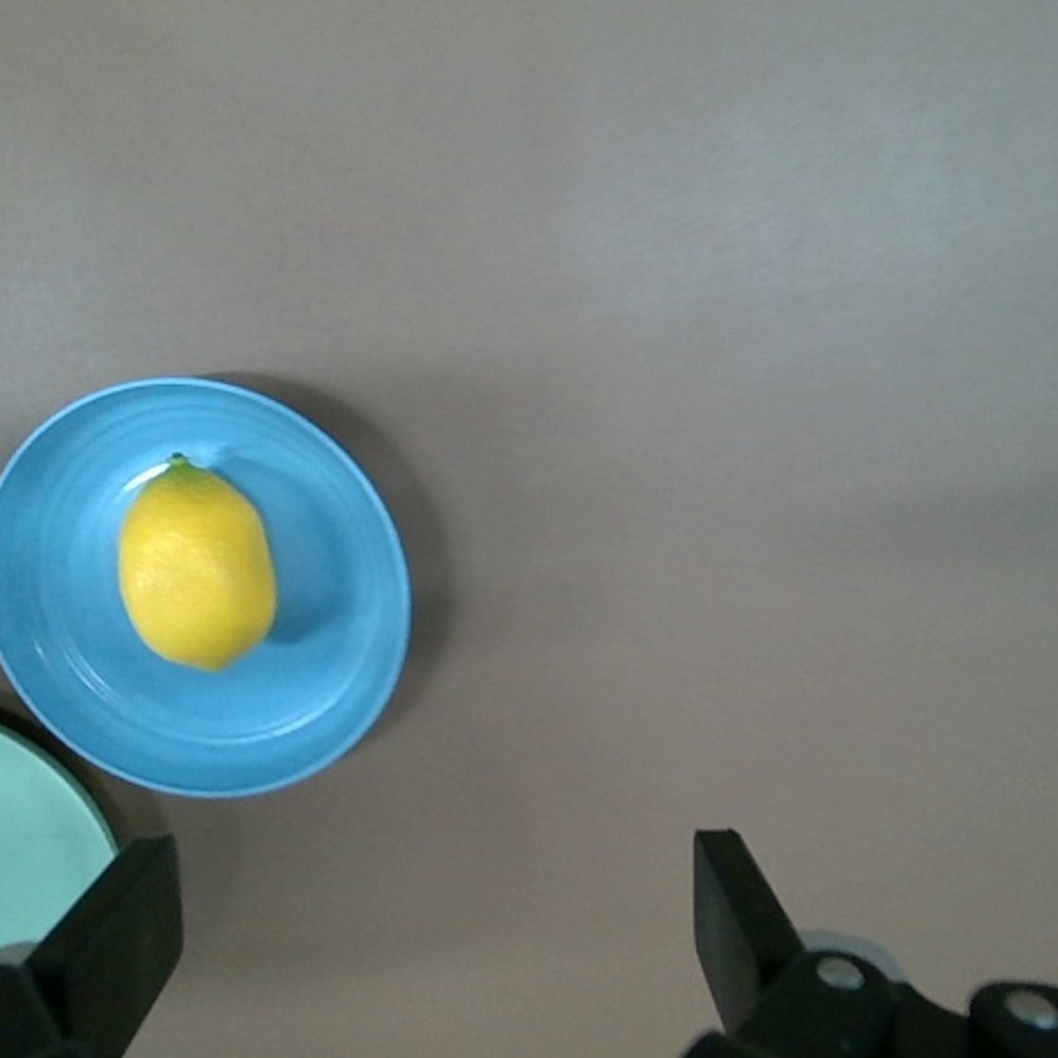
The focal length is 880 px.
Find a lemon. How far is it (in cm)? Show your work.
Location: (197, 573)
Endpoints: (129, 509), (263, 633)
Size in pixels = √((263 - 129)² + (633 - 509)²) = 183 px
True size ≈ 7.4 cm
Distance = focal length × true size / size in pixels = 880 × 7.4 / 183 = 35.6 cm
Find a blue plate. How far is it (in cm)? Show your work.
Location: (252, 726)
Endpoints: (194, 380), (194, 794)
Size in pixels = 794 - 380 = 414 px
True size ≈ 19.4 cm
Distance = focal length × true size / size in pixels = 880 × 19.4 / 414 = 41.2 cm
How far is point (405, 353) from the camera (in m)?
0.384
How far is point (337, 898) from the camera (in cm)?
44.9
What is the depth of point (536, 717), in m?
0.420
